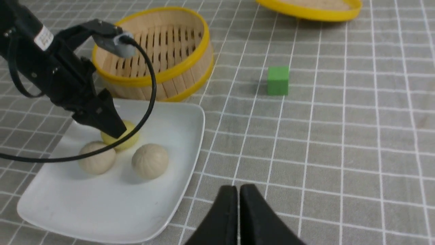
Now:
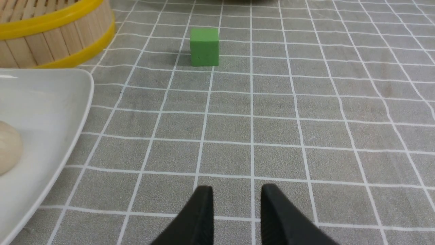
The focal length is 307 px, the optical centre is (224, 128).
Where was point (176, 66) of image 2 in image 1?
[256, 95]
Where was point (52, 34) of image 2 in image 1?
[177, 78]
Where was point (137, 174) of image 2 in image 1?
[231, 180]
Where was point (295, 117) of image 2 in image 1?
[341, 143]
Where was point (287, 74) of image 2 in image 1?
[341, 103]
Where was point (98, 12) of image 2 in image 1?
[204, 57]
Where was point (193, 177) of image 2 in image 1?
[265, 185]
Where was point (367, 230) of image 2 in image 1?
[374, 232]
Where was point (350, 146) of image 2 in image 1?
[377, 170]
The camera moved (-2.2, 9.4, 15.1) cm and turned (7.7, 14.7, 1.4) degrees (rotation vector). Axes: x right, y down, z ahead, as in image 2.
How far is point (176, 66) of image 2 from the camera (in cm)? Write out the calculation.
In image 1: (256, 95)
Lens distortion: small
Without the rotation = (256, 95) rotated by (-7.7, -14.7, -1.4) degrees = (176, 137)
Disparity in y = 137 - 66 = 71 px
Pixels from centre = 137 - 128 = 9 px
Depth = (focal length × move down - pixels from centre × move ahead) / disparity = (307 × 9.4 - 9 × 15.1) / 71 = (2885.8 - 135.9) / 71 = 2749.9 / 71 = 38.7 cm
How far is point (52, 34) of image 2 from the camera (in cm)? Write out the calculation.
In image 1: (177, 78)
Lens distortion: small
Without the rotation = (177, 78) rotated by (-7.7, -14.7, -1.4) degrees = (91, 120)
Disparity in y = 120 - 34 = 86 px
Pixels from centre = 120 - 128 = -8 px
Depth = (focal length × move down - pixels from centre × move ahead) / disparity = (307 × 9.4 - (-8) × 15.1) / 86 = (2885.8 - (-120.8)) / 86 = 3006.6 / 86 = 35.0 cm
